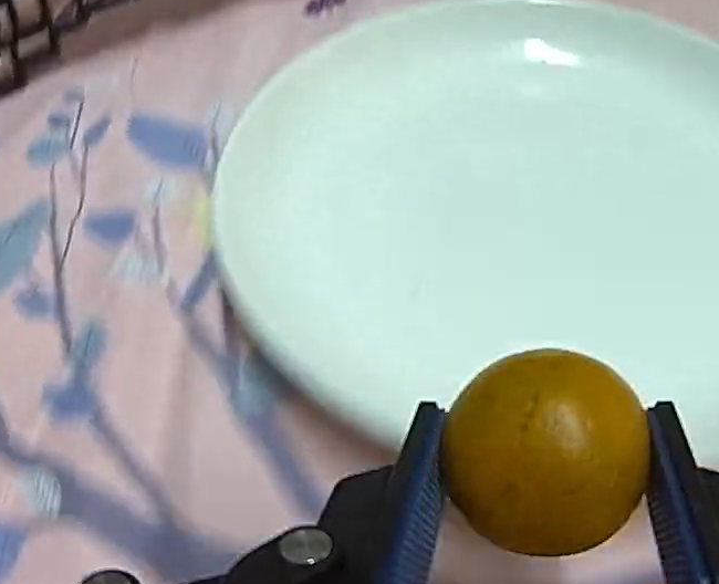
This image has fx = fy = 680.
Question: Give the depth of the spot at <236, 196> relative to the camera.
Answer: 24.0 centimetres

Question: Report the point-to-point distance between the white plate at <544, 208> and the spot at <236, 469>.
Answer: 15.2 centimetres

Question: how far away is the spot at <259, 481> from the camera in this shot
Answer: 20.4 centimetres

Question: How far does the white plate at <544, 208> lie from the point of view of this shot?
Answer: 25.9 centimetres

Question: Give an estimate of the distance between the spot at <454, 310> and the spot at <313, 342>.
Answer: 5.4 centimetres

